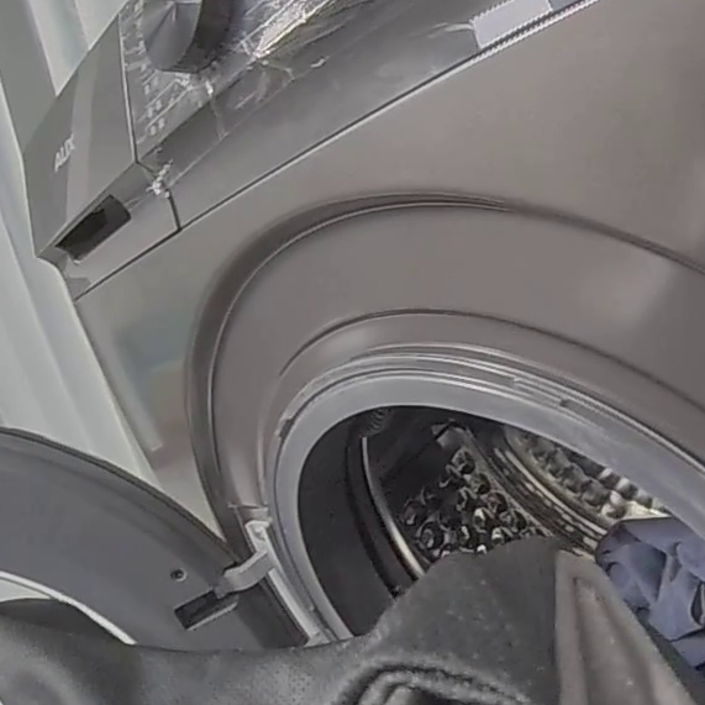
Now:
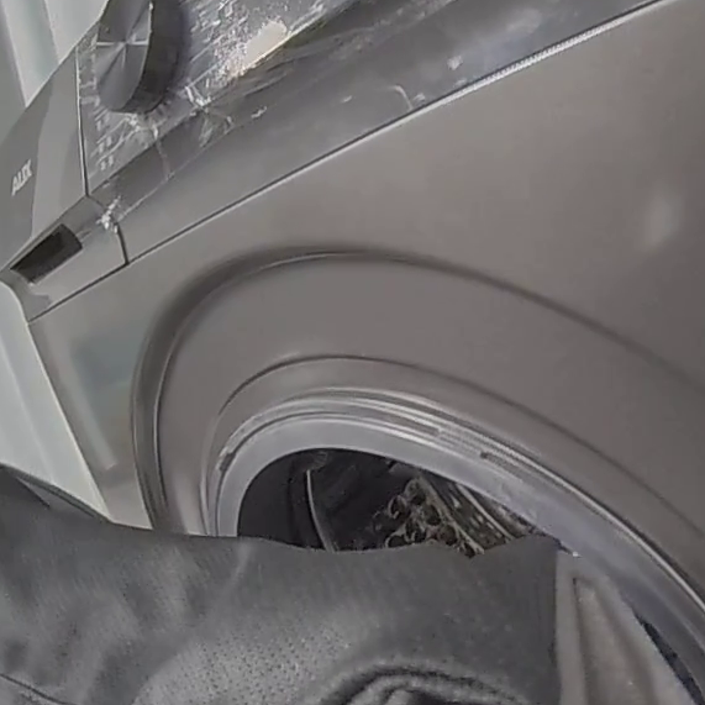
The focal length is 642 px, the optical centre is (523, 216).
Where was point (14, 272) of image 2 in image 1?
[58, 249]
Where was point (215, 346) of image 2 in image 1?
[273, 309]
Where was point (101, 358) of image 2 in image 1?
[144, 346]
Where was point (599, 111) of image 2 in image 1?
[684, 38]
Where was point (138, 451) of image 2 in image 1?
[192, 423]
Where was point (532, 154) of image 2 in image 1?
[614, 86]
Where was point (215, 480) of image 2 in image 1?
[273, 448]
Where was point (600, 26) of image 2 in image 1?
out of view
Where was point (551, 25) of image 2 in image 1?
out of view
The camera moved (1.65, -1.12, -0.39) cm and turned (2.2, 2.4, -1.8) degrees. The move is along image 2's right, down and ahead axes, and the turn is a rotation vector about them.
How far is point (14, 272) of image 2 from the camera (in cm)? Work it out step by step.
In image 1: (58, 249)
Lens distortion: too large to triangulate
Depth: about 37.8 cm
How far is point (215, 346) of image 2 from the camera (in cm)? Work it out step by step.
In image 1: (273, 309)
Lens distortion: too large to triangulate
Depth: about 30.0 cm
